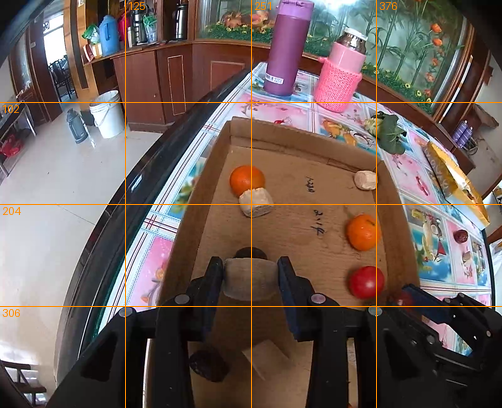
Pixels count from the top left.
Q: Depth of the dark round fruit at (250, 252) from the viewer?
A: approximately 0.137 m
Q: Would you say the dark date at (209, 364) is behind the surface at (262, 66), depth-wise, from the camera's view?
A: no
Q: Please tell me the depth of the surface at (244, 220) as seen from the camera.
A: approximately 0.172 m
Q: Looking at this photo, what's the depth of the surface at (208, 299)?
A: approximately 0.080 m
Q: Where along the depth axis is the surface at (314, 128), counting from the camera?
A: approximately 0.282 m
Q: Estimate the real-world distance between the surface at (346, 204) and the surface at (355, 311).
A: approximately 0.153 m
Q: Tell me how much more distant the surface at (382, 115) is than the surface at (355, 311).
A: approximately 0.207 m
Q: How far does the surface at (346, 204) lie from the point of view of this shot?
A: approximately 0.197 m
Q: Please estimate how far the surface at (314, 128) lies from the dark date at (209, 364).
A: approximately 0.330 m
